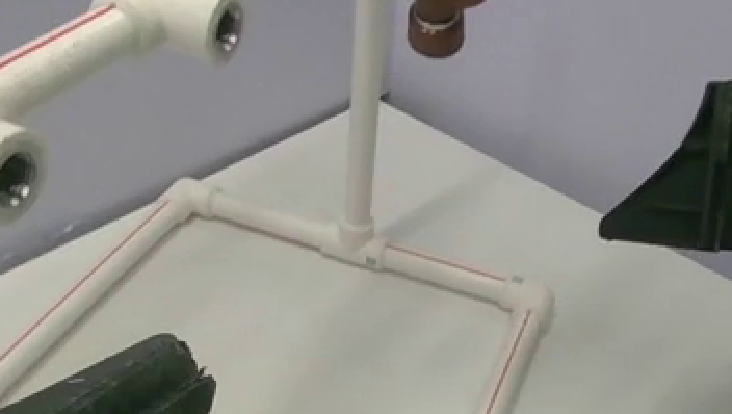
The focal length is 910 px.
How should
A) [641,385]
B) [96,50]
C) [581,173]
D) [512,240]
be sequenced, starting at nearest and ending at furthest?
[96,50] → [641,385] → [512,240] → [581,173]

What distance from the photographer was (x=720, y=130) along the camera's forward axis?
0.504 metres

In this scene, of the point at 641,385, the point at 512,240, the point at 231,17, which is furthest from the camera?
the point at 512,240

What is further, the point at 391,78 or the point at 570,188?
the point at 391,78

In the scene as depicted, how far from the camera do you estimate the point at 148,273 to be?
89.3 centimetres

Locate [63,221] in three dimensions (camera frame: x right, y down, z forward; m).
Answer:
(-0.292, 0.016, 0.934)

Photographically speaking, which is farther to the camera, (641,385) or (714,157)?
(641,385)

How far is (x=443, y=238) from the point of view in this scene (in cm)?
95.8

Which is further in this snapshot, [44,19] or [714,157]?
[44,19]

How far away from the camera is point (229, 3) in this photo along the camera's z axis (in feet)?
1.504

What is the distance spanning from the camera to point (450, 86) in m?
1.158

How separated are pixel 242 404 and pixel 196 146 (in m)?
0.354

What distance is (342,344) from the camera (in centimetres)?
82.3

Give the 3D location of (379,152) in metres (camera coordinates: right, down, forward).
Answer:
(0.019, -0.063, 1.085)

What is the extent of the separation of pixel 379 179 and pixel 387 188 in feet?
0.068

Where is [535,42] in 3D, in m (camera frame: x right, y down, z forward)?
(0.198, -0.189, 1.037)

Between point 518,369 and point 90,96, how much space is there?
0.470 metres

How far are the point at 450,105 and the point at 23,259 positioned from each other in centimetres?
53.6

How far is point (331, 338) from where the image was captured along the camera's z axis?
830 mm

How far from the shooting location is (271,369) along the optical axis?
2.609ft

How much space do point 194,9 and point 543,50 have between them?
2.142 feet

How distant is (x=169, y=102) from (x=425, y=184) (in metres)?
0.287

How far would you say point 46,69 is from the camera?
1.313ft
